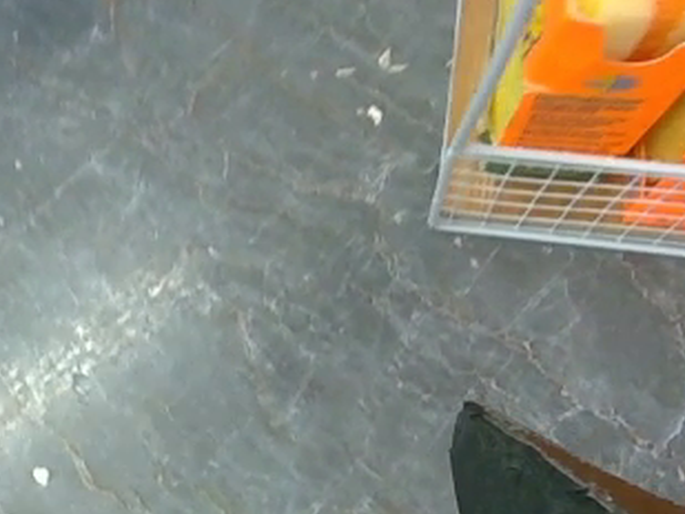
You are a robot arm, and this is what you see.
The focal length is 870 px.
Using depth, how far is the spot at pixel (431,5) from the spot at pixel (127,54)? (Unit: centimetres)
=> roughly 13.3 centimetres
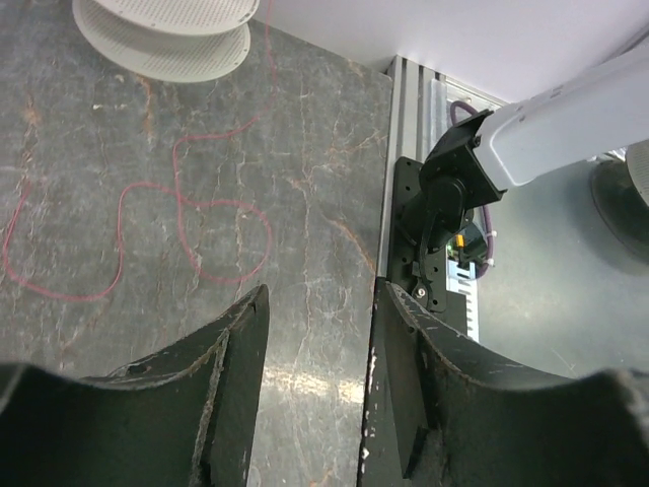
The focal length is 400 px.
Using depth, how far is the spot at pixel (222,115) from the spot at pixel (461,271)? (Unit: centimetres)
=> roughly 33.4 centimetres
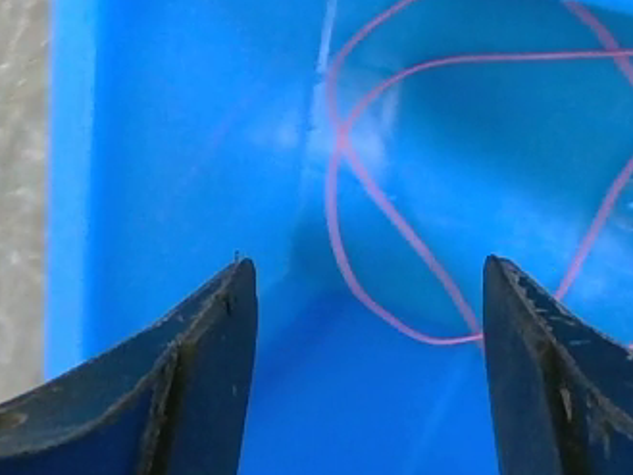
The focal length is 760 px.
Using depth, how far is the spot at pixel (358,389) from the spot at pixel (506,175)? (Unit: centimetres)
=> roughly 8.1 centimetres
